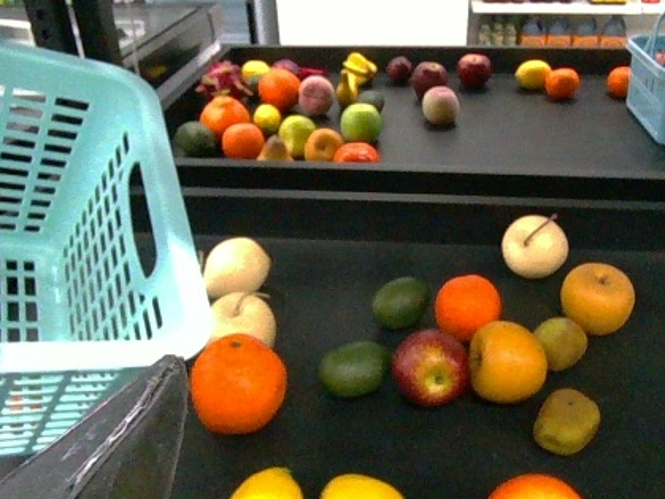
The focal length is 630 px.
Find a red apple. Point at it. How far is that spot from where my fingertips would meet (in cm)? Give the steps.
Where the fingertips would meet: pixel (437, 383), depth: about 10.0 cm
Red apple: pixel (430, 358), depth: about 63.4 cm
Forward = object depth - fingertip depth = 63.4 - 10.0 = 53.4 cm
Right of the fingertips: about 3.6 cm
Down from the fingertips: about 9.5 cm
Total distance = sqrt(forward^2 + right^2 + down^2) = sqrt(53.4^2 + 3.6^2 + 9.5^2) = 54.4 cm
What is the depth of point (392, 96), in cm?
144.4
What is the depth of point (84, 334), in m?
0.57
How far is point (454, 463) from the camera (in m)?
0.60
